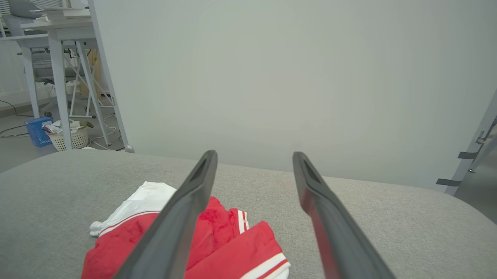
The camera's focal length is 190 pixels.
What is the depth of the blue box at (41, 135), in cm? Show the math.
Real size ≈ 20.9 cm
Edge pixels: (38, 118), (44, 146)
Size in the image = √((44 − 38)² + (146 − 118)²) = 29 px
Depth = focal length × real size ÷ size in the image = 190 × 20.9 ÷ 29 = 136.9 cm
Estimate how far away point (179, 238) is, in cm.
6.5
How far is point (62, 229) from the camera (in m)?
0.270
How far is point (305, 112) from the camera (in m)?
0.568
